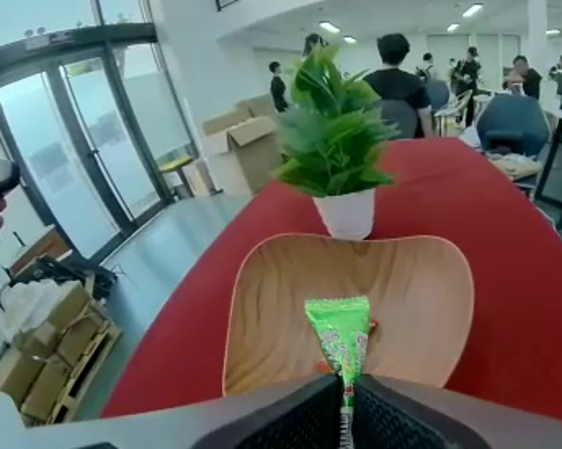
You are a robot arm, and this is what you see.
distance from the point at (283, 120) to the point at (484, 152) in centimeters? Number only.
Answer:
138.6
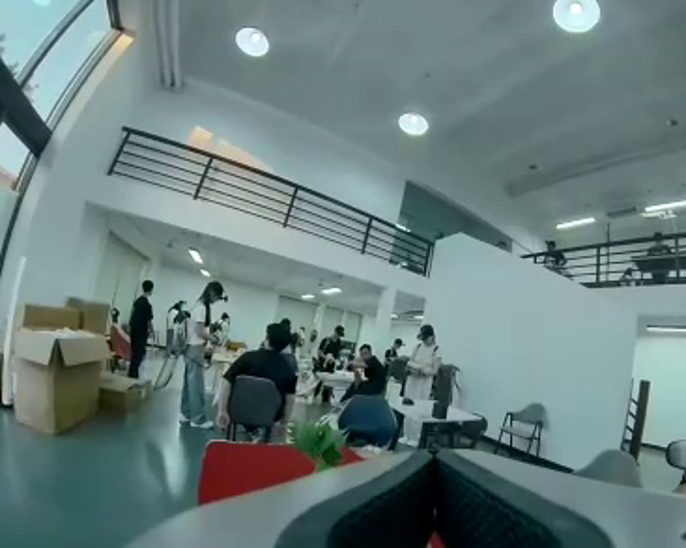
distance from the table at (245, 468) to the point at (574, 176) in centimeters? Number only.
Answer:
654.1
